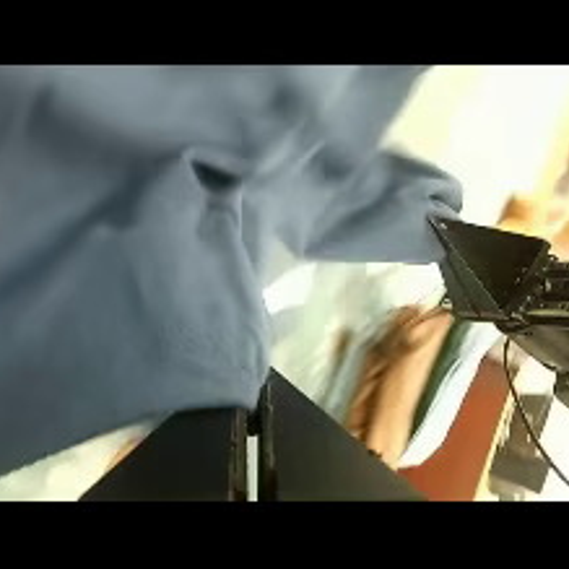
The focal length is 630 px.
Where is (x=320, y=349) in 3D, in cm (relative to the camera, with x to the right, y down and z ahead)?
(3.1, 5.6, 53.7)

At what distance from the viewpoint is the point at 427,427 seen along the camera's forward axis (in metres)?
1.034

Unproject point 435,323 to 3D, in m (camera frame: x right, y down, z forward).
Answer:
(0.158, 0.041, 0.661)

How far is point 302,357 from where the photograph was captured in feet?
1.674

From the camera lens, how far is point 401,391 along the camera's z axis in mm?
576

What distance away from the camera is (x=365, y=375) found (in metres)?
0.581

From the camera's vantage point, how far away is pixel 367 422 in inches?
22.76

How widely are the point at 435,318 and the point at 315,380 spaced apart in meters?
0.182

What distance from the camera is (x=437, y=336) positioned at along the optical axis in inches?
26.01

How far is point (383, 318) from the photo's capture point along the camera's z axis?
2.144ft

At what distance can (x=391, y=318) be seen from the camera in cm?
65.9

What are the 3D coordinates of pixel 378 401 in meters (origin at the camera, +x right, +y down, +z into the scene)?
(0.086, 0.107, 0.573)

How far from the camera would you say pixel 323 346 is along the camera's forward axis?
542 millimetres
